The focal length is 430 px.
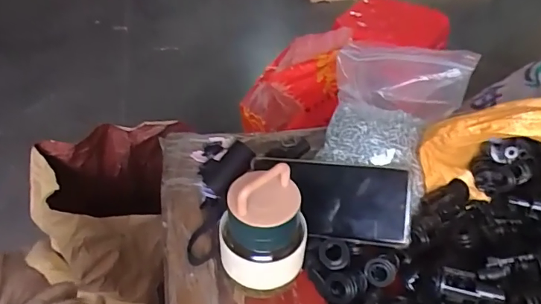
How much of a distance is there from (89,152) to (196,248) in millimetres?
479

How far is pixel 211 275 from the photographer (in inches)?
16.31

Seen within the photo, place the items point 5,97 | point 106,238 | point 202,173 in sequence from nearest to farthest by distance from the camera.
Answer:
point 202,173
point 106,238
point 5,97

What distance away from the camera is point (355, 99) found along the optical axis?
18.74 inches

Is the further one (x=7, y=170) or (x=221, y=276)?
(x=7, y=170)

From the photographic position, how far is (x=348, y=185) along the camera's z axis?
434 mm

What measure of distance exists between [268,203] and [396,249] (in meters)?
0.15

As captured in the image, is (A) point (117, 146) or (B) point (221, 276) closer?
(B) point (221, 276)

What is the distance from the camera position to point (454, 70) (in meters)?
0.48

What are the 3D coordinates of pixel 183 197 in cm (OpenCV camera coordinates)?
(-9.6, 5.0, 47.7)

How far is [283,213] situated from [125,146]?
609 millimetres

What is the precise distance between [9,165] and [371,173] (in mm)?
1595

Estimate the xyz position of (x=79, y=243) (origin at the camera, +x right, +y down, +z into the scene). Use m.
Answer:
(-0.302, 0.144, 0.685)

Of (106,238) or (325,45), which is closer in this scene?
(106,238)

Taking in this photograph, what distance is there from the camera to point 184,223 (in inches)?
17.88

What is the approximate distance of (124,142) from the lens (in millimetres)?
858

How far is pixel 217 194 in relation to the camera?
0.48 m

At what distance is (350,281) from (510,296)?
12.8 centimetres

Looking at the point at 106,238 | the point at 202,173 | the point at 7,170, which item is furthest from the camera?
the point at 7,170

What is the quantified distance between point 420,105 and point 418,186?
4.11 inches

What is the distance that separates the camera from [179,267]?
410mm

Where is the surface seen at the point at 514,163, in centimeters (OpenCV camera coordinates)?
(26.1, 1.2, 46.3)

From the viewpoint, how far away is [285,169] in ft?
1.18
